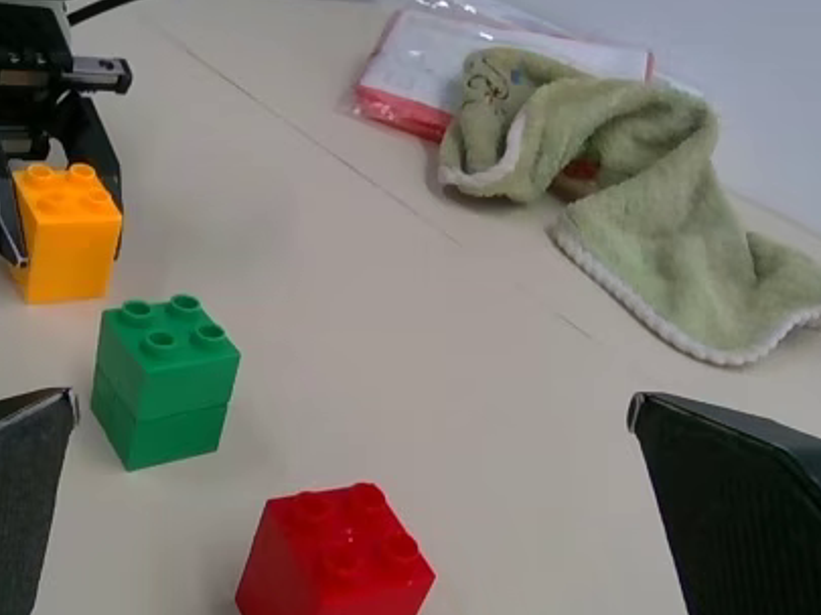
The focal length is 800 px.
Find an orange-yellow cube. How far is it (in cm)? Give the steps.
Pixel: (69, 214)
Edge pixels: (66, 171), (66, 299)
Span in pixels = 299 - 171 = 128 px
Real span ≈ 4.6 cm
Distance from the camera = focal length × real span / span in pixels = 800 × 4.6 / 128 = 28.7 cm
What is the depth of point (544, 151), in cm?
51.6
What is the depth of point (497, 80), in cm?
56.4
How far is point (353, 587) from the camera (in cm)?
17.8
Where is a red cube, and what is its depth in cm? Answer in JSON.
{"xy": [337, 579], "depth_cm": 17.7}
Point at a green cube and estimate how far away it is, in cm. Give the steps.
Pixel: (165, 356)
Edge pixels: (95, 365), (236, 348)
Span in pixels = √((236 - 95)² + (365 - 348)²) = 142 px
Real span ≈ 4.3 cm
Distance from the camera = focal length × real span / span in pixels = 800 × 4.3 / 142 = 24.2 cm
